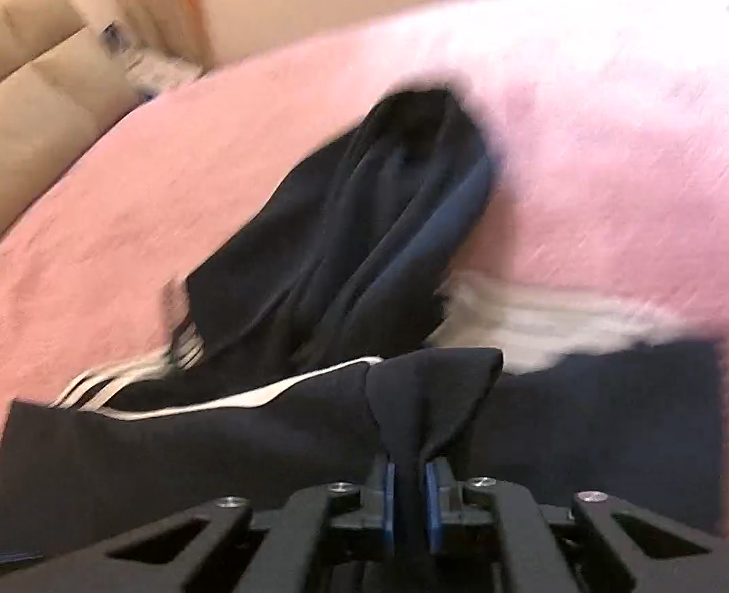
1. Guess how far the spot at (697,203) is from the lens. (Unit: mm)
Its depth is about 315 millimeters.
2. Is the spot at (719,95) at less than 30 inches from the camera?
Yes
